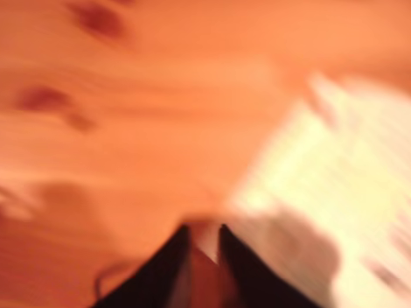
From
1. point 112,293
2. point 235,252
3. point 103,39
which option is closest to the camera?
point 112,293

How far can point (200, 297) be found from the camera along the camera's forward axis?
0.26 metres

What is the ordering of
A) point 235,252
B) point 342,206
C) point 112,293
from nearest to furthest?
point 112,293 < point 235,252 < point 342,206

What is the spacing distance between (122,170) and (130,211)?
0.03 meters

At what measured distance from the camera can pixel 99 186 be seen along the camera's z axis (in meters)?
0.30

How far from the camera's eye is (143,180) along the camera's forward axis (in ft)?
0.95

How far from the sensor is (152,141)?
0.965 feet

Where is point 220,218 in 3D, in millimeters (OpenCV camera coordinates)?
(10, 44, 270)

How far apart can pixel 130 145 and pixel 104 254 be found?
3.18 inches

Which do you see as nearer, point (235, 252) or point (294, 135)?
point (235, 252)

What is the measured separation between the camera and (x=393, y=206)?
0.25 metres

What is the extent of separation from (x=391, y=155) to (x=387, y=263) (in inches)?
2.62

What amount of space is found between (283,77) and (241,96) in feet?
0.10

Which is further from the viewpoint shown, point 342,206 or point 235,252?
point 342,206

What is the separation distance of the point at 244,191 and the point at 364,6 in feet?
0.51

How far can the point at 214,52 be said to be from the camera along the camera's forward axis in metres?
0.30

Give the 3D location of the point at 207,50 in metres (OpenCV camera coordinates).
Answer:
(0.002, -0.078, 0.300)

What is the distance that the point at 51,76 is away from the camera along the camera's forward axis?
326 mm

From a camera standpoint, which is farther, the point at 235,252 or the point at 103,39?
the point at 103,39

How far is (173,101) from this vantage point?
29.8 cm

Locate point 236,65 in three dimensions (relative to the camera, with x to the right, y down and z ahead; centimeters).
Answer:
(2.3, -6.5, 29.2)

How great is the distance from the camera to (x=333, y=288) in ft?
0.80

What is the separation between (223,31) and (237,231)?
0.488ft
